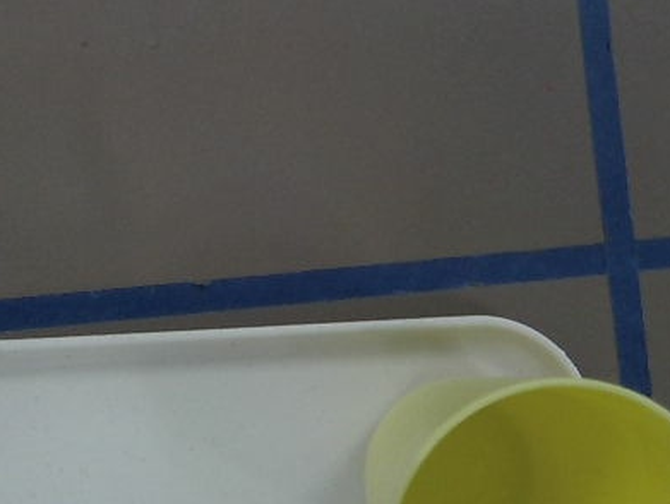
does the camera sit more than 0.1 metres from pixel (341, 324)
yes
Camera-to-pixel (532, 95) range (metres)?
0.26 metres
How far off is pixel (427, 74) from whoever took this picture (metres)?
0.26 metres
Tell me how far into the scene pixel (148, 475) sits, measured from the camera. [metres]
0.24 metres
Determine whether pixel (578, 287) is located at a distance greater than 0.1 metres from the camera.
yes
camera to pixel (4, 321) distance pls
[metres]
0.24 metres
